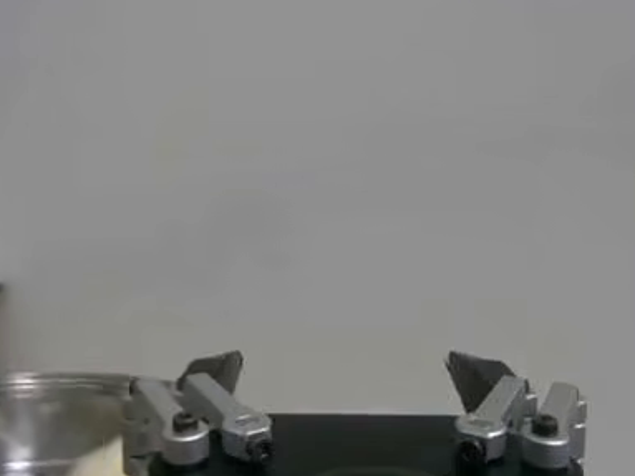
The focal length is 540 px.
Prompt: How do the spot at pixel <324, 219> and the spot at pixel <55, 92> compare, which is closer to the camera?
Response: spot at pixel <324, 219>

